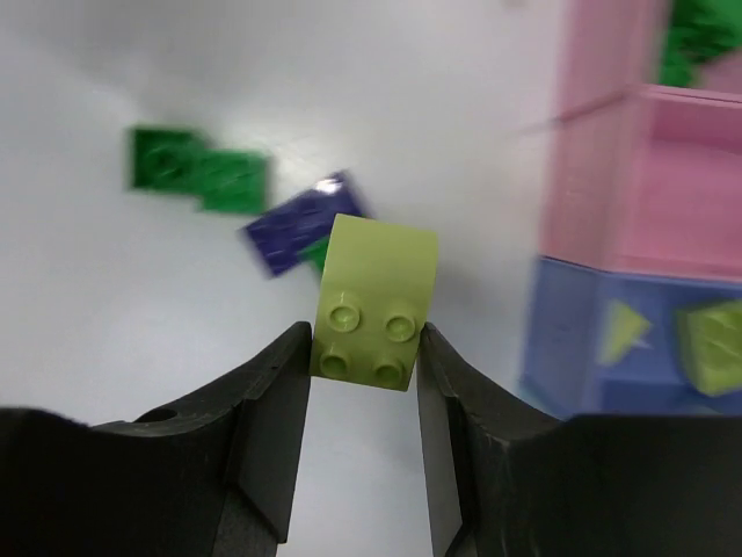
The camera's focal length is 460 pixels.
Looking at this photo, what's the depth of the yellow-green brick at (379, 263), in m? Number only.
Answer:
0.132
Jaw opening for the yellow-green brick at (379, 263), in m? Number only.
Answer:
0.031
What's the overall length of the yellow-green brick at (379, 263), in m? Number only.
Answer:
0.049
